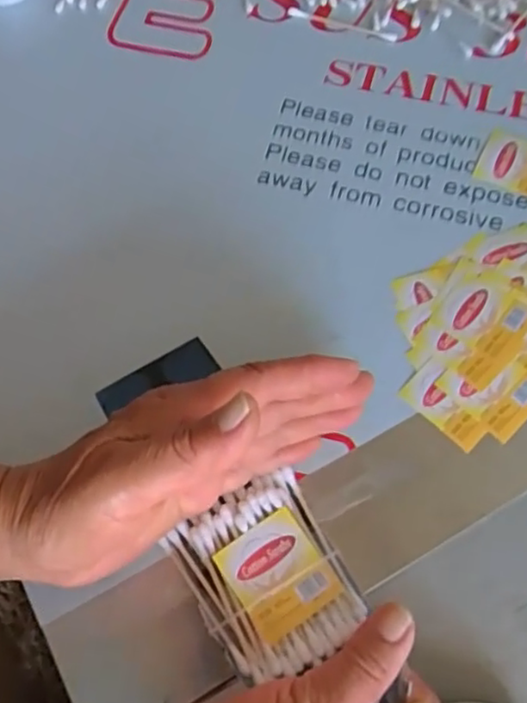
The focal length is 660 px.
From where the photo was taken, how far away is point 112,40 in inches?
17.23

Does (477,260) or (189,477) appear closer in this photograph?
(189,477)

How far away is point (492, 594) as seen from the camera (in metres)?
0.713

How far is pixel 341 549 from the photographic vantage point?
0.958 feet

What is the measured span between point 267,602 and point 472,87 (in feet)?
1.076

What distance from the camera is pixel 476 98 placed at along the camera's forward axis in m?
0.408

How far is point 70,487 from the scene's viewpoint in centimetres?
22.3

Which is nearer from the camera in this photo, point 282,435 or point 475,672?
point 282,435

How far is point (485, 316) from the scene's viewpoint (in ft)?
1.118

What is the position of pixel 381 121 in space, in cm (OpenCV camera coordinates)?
(7.1, -13.8, 40.1)

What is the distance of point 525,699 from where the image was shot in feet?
2.206

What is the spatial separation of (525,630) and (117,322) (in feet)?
1.784

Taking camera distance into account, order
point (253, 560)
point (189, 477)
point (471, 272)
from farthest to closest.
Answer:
1. point (471, 272)
2. point (253, 560)
3. point (189, 477)

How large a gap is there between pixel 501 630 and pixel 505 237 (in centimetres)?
50.4

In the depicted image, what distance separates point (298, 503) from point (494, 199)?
20.7 cm

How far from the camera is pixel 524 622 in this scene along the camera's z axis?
0.706 m

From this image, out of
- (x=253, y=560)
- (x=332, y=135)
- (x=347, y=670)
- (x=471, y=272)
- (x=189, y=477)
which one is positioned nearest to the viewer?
(x=189, y=477)

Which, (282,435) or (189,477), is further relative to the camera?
(282,435)

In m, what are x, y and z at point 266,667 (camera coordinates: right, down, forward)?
(0.001, 0.128, 0.264)

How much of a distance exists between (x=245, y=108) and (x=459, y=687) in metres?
0.606

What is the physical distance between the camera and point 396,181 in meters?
0.382

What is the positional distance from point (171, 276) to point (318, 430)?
0.218m

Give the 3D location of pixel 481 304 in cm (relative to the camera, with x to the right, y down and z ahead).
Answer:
(11.3, -2.4, 34.5)
